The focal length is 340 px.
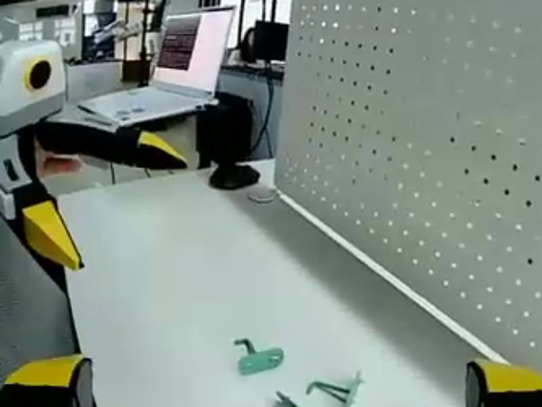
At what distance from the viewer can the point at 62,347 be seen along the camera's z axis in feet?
0.93

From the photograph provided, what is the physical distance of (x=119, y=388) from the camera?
0.835ft

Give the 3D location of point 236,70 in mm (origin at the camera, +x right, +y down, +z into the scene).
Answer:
(-297, -1149, 2820)

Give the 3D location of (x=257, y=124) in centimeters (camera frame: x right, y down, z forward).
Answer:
(-10.4, -63.2, 270.6)

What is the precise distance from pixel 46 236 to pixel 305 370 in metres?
0.25

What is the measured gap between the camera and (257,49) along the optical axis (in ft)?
8.93

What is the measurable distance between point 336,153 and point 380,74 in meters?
0.14

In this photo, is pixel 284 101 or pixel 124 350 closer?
pixel 124 350

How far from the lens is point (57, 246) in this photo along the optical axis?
163 mm

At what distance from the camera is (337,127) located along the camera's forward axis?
0.47 m

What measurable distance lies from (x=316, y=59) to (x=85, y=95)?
409.2cm

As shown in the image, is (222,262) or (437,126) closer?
(437,126)

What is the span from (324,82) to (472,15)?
0.24 metres

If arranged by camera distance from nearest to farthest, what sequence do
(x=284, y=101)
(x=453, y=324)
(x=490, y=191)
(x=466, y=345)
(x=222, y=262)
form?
(x=490, y=191), (x=466, y=345), (x=453, y=324), (x=222, y=262), (x=284, y=101)

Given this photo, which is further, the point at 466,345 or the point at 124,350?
the point at 466,345

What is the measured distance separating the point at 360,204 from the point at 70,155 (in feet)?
1.17

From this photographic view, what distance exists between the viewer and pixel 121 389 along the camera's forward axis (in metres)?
0.25

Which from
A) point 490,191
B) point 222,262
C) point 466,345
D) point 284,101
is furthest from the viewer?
point 284,101

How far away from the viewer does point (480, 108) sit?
0.931ft

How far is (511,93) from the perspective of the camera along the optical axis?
0.25 m

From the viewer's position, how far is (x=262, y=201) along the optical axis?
1.988 feet

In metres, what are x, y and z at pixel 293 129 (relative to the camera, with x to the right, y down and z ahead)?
(0.037, -0.121, 0.554)

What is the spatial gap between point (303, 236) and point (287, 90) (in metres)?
0.24
